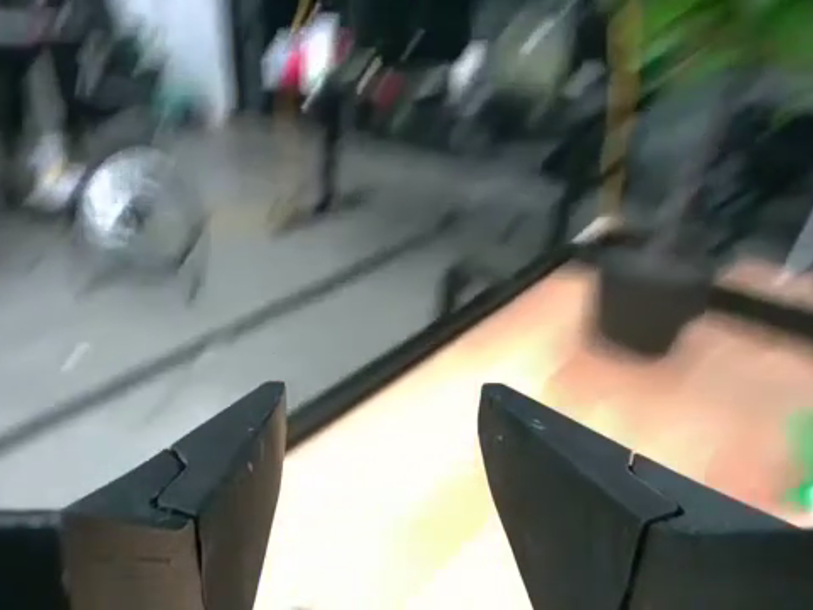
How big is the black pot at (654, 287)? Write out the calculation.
True size: about 9.5 cm
Edge pixels: (644, 354), (658, 257)
Size in the image = sqrt((658 - 644)^2 + (354 - 257)^2) = 98 px
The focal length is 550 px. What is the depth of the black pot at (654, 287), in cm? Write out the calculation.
Depth = focal length * true size / size in the image = 550 * 9.5 / 98 = 53.3 cm
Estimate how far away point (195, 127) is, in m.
4.786
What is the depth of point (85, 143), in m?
3.853
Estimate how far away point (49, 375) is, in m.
1.864
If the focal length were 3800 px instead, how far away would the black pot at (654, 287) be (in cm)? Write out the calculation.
Depth = focal length * true size / size in the image = 3800 * 9.5 / 98 = 368.4 cm
